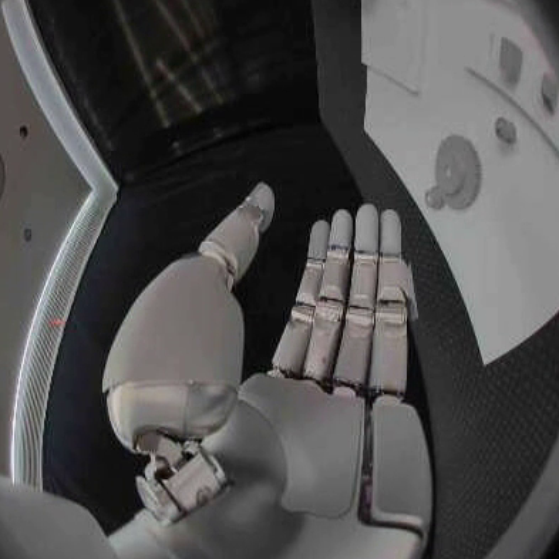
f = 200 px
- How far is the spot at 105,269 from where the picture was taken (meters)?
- 0.949 meters
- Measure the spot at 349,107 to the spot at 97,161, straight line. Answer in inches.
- 72.7 inches
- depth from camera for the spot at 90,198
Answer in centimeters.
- 101.6 centimeters
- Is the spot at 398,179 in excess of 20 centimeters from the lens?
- Yes
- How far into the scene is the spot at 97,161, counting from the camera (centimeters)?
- 102.4 centimeters
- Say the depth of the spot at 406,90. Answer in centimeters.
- 18.1 centimeters
